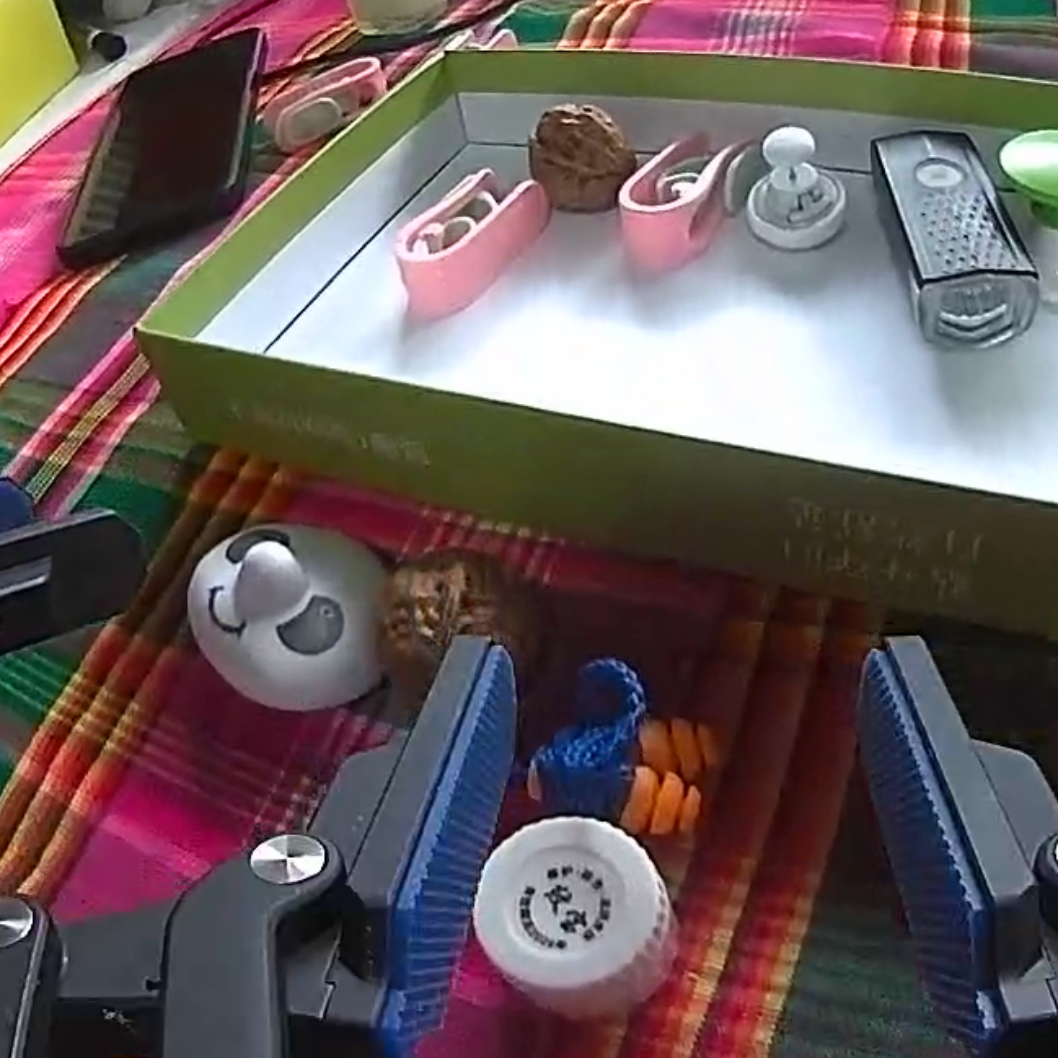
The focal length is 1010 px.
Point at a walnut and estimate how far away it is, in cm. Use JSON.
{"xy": [581, 155], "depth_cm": 26.2}
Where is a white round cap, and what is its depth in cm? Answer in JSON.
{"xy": [571, 899], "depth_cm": 12.5}
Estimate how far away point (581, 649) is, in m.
0.18
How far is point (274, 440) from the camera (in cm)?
21.0
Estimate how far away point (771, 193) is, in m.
0.24
